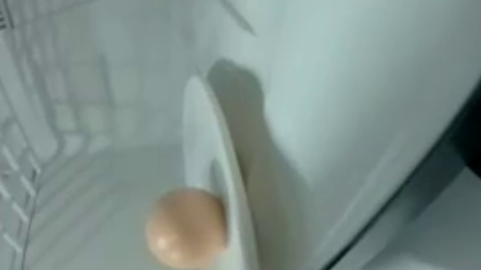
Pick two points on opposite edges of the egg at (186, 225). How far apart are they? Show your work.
True size ~ 3.9 cm
Edge pixels: (186, 188), (186, 269)
Apparent size = 269 - 188 = 81 px
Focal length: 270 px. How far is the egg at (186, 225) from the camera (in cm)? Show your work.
Distance = focal length * true size / apparent size = 270 * 3.9 / 81 = 13.0 cm
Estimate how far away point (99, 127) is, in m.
0.253
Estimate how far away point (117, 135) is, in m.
0.264
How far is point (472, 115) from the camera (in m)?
0.034
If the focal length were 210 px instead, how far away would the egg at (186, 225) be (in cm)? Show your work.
Distance = focal length * true size / apparent size = 210 * 3.9 / 81 = 10.1 cm
